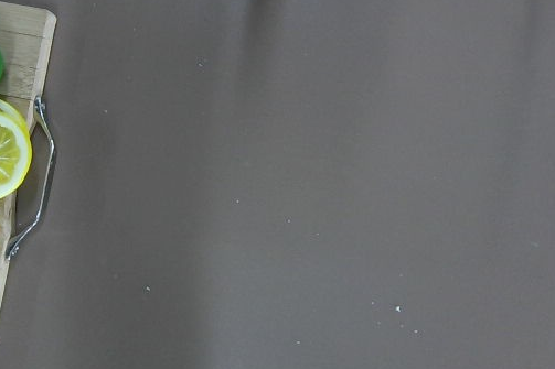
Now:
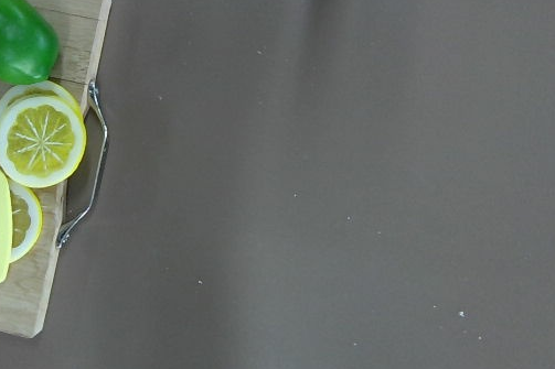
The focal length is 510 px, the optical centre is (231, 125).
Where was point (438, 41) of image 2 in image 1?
[368, 51]
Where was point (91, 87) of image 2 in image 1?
[36, 102]
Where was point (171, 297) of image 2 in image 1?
[120, 305]
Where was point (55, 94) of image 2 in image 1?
[0, 110]
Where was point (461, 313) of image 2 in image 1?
[398, 308]
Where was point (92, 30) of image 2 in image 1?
[36, 47]
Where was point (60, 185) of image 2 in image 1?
[7, 199]
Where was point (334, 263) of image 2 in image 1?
[277, 265]
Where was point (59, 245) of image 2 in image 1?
[8, 257]
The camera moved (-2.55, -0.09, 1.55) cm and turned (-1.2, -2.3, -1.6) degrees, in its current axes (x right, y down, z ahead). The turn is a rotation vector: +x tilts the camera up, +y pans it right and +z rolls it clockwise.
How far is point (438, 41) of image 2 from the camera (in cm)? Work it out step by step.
Match in image 1: (368, 51)
Lens distortion: small
Without the rotation = (368, 51) rotated by (1.2, 2.3, 1.6) degrees = (393, 43)
Shift in x = 393 - 438 = -45 px
Pixels from centre = 393 - 231 = 162 px
Depth = (focal length × move right - pixels from centre × move ahead) / shift = (510 × (-2.55) - 162 × 1.55) / (-45) = (-1300.5 - 251.1) / (-45) = -1551.6 / (-45) = 34.5 cm
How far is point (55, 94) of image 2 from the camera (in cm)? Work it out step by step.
Match in image 1: (0, 110)
Lens distortion: small
Without the rotation = (0, 110) rotated by (1.2, 2.3, 1.6) degrees = (25, 94)
Shift in x = 25 - 55 = -30 px
Pixels from centre = 25 - 231 = -206 px
Depth = (focal length × move right - pixels from centre × move ahead) / shift = (510 × (-2.55) - (-206) × 1.55) / (-30) = (-1300.5 - (-319.3)) / (-30) = -981.2 / (-30) = 32.7 cm
